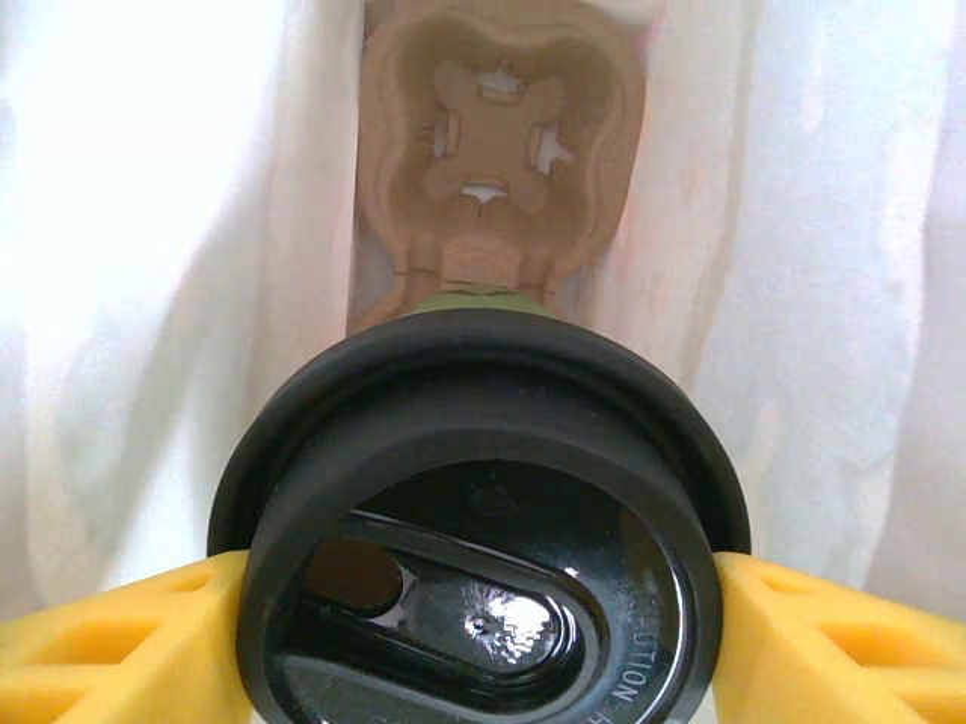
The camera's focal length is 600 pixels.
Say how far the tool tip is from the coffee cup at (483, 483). 0.024 metres
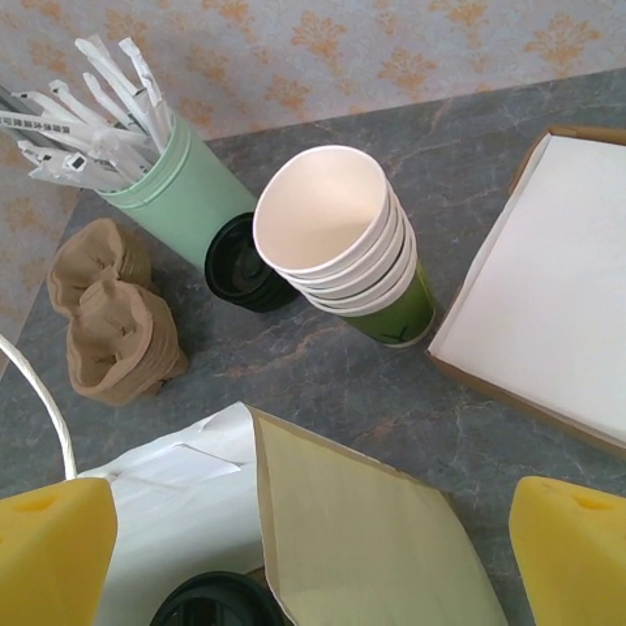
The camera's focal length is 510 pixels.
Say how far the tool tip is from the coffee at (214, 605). 0.238 metres
